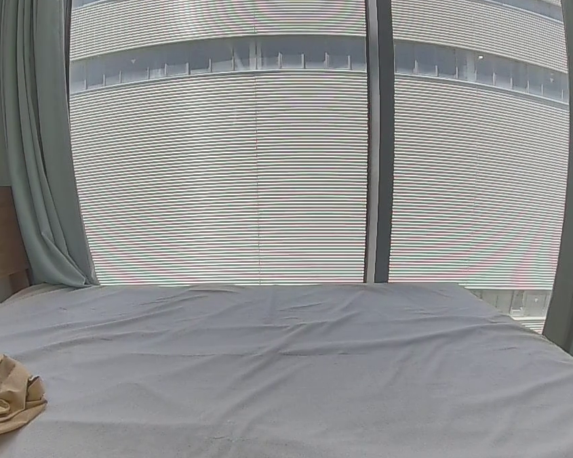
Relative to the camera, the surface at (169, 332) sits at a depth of 899 millimeters.
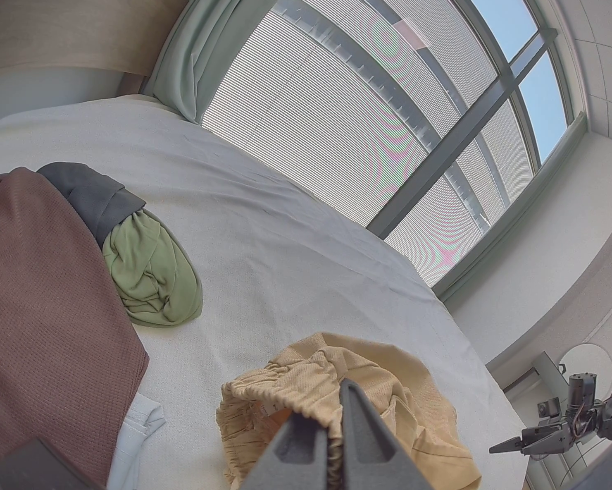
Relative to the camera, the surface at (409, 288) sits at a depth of 871 millimeters.
